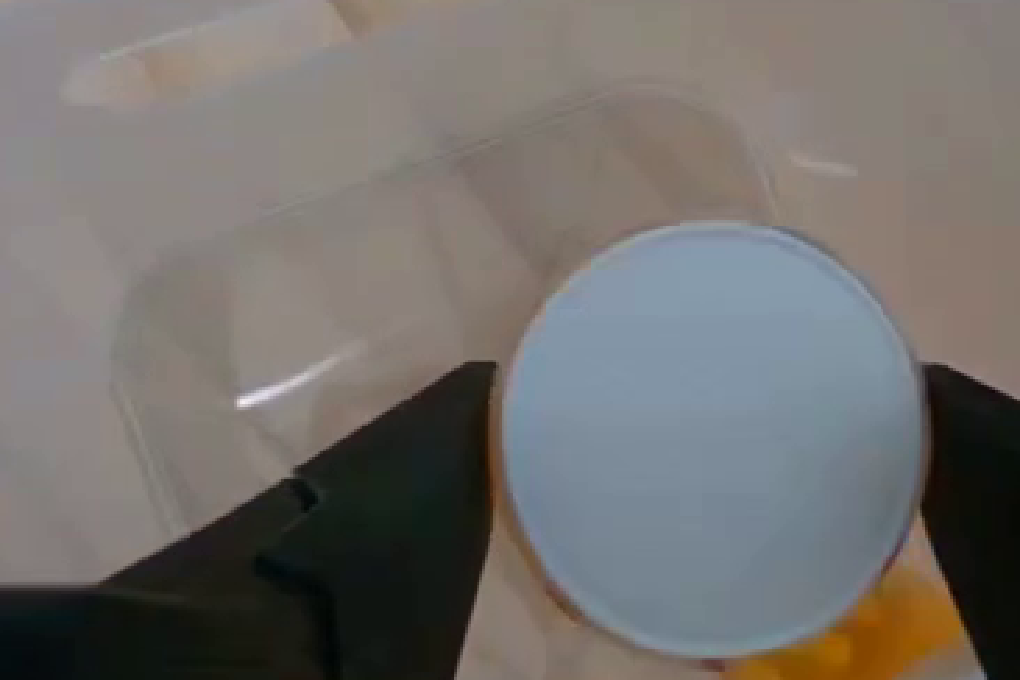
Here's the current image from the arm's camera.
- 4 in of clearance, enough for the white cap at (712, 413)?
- yes
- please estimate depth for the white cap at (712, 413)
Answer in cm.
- around 9.2 cm
